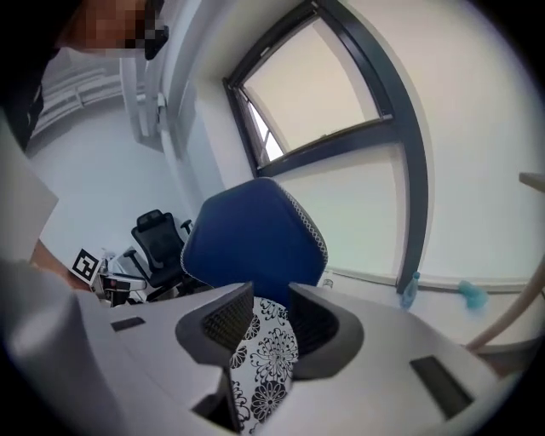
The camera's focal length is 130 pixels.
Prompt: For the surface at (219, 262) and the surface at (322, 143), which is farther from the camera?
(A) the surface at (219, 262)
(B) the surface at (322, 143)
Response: B

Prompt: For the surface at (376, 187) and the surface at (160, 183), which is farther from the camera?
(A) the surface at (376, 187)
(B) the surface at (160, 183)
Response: B

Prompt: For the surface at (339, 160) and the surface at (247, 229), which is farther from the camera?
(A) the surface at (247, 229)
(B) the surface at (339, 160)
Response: B

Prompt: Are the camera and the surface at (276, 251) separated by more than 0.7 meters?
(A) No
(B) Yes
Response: A

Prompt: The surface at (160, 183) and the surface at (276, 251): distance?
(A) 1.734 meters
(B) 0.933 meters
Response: A

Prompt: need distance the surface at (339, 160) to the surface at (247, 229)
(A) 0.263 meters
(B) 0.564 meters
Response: B

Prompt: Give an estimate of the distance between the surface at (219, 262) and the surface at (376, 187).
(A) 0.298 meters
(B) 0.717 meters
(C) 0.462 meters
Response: B

